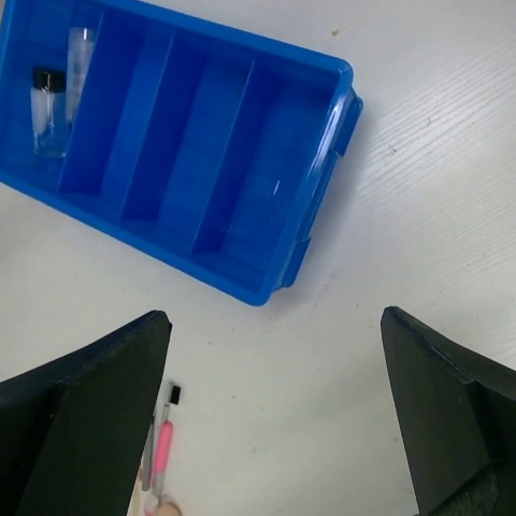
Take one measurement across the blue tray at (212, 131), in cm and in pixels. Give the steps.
True size ≈ 19.3 cm
Opposite edges: (113, 236), (197, 20)
Apparent size = √((197 - 113)² + (236 - 20)²) = 232 px
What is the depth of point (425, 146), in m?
0.370
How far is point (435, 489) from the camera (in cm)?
9.5
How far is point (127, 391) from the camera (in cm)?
11.1
